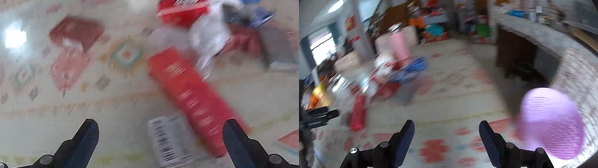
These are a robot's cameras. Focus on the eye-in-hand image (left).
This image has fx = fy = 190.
What's the white barcode label seen at (171,141)'s width?
The breadth of the white barcode label seen at (171,141) is about 3.6 centimeters.
Tell me how far into the scene the grey packet seen at (279,48) sits, measured from the camera.
The grey packet seen at (279,48) lies at roughly 24.3 centimeters from the camera.
